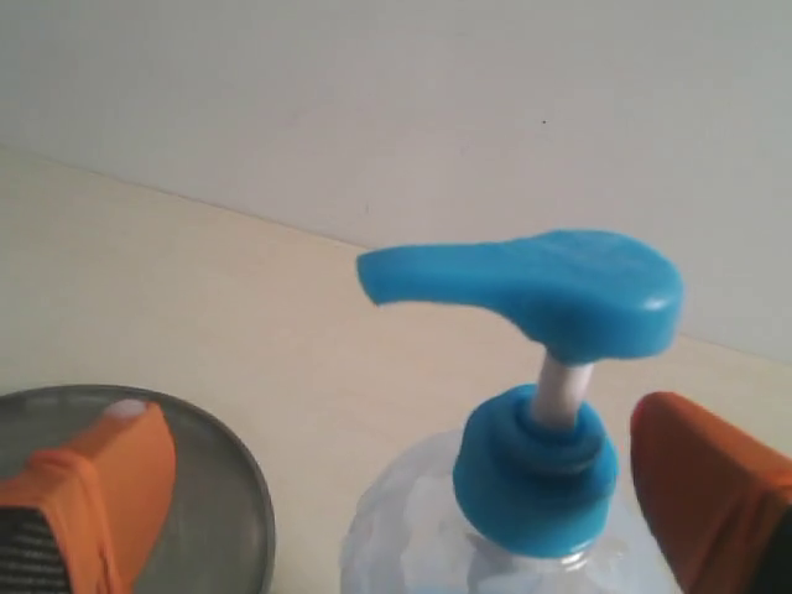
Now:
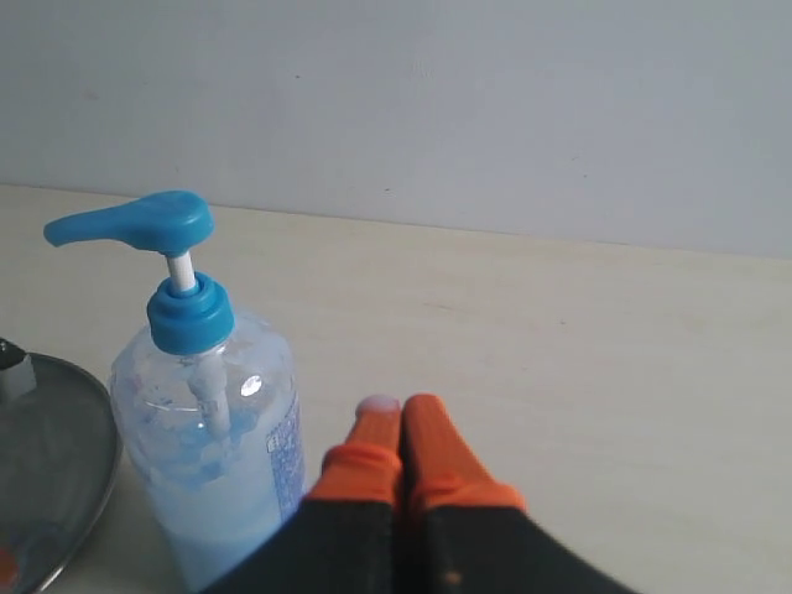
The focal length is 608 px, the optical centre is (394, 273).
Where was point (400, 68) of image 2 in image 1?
[695, 130]
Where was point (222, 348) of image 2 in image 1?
[586, 557]
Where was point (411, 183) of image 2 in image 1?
hidden
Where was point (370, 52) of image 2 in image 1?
[659, 105]
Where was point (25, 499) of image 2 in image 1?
out of view
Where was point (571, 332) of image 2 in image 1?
out of view
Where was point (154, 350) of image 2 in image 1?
[456, 521]
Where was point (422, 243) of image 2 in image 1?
[668, 356]
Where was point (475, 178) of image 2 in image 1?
[763, 286]
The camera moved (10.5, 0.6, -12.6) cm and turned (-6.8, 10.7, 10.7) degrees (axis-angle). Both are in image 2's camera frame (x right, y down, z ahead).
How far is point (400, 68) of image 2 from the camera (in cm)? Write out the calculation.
Same point in image 1: (695, 130)
Lens distortion: small
With the camera's turn undone = (695, 130) rotated by (6.8, -10.7, -10.7) degrees = (537, 22)
Shift in x = 537 - 400 = 137 px
Pixels from centre = 537 - 394 = 143 px
Depth = (focal length * move right - pixels from centre * move ahead) / shift = (608 * 10.5 - 143 * (-12.6)) / 137 = (6384 - (-1801.8)) / 137 = 8185.8 / 137 = 59.8 cm
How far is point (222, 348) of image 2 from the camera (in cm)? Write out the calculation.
Same point in image 1: (586, 557)
Lens distortion: small
With the camera's turn undone = (586, 557) rotated by (6.8, -10.7, -10.7) degrees = (500, 437)
Shift in x = 500 - 222 = 278 px
Pixels from centre = 500 - 394 = 106 px
Depth = (focal length * move right - pixels from centre * move ahead) / shift = (608 * 10.5 - 106 * (-12.6)) / 278 = (6384 - (-1335.6)) / 278 = 7719.6 / 278 = 27.8 cm
